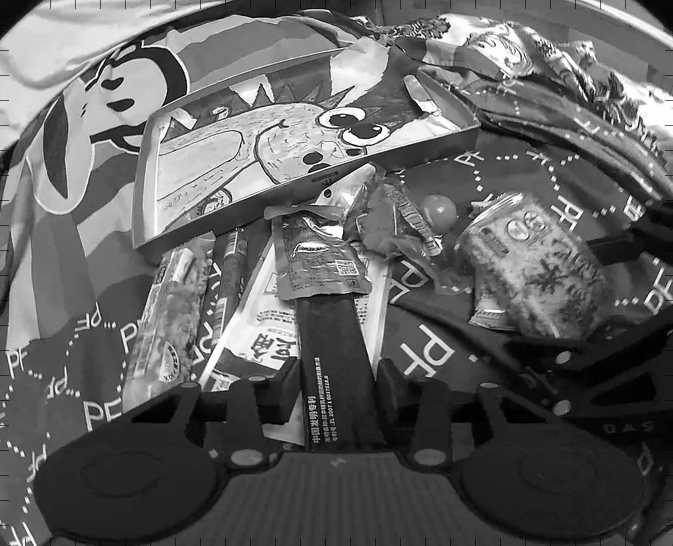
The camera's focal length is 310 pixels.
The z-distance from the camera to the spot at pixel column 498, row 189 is 22.6 cm.
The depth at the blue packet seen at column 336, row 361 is 15.3 cm.
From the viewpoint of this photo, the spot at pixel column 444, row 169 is 25.9 cm away.
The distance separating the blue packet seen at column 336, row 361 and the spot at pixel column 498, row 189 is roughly 19.4 cm.
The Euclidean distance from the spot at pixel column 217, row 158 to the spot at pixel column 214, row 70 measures 20.5 cm.
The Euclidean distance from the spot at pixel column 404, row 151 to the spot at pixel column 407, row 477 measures 26.2 cm.
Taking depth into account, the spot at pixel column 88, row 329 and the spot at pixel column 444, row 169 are 35.2 cm apart.
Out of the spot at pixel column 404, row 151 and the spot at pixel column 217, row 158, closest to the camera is the spot at pixel column 404, row 151.
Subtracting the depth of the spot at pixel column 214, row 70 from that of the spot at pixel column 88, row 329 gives -15.7 cm.
